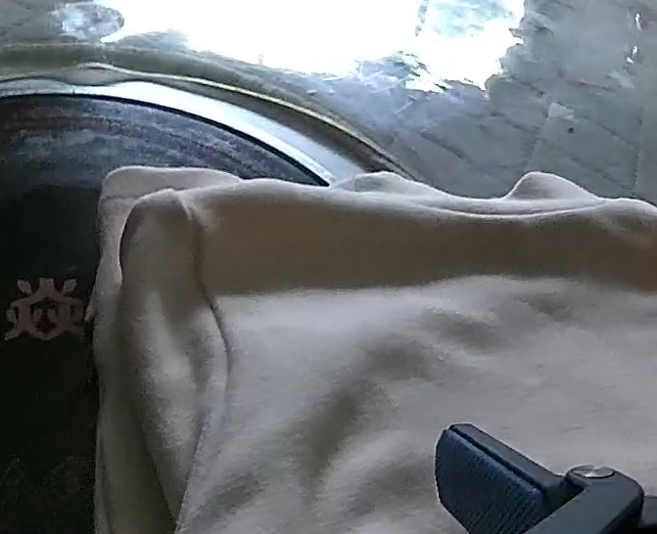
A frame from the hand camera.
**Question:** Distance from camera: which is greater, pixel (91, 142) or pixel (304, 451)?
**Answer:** Pixel (91, 142)

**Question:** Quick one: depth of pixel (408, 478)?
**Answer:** 16.9 centimetres

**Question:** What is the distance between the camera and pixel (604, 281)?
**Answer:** 24.7 centimetres

